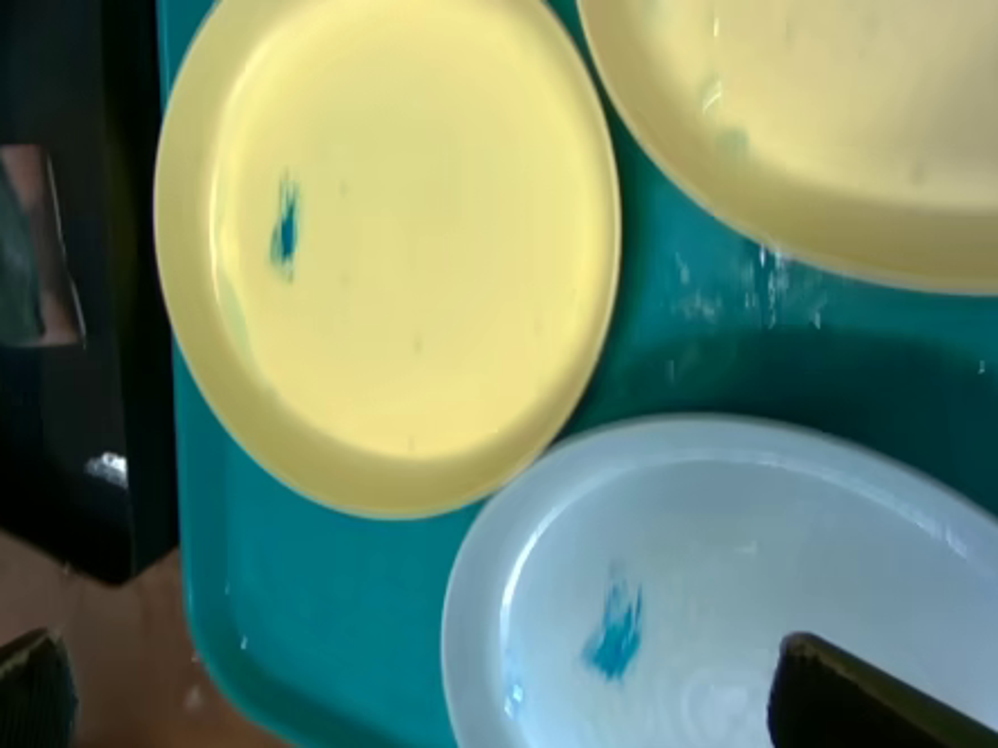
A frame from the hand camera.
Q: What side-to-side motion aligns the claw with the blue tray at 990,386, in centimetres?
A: 13.3 cm right, roughly.
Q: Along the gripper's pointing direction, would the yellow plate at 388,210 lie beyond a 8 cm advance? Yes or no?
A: yes
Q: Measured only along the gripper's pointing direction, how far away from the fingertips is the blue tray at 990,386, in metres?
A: Roughly 0.085 m ahead of the tips.
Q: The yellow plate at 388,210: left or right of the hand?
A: I'm going with left.
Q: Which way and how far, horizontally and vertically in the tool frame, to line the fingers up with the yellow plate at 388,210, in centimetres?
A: Move 1.2 cm left and 2.7 cm up.
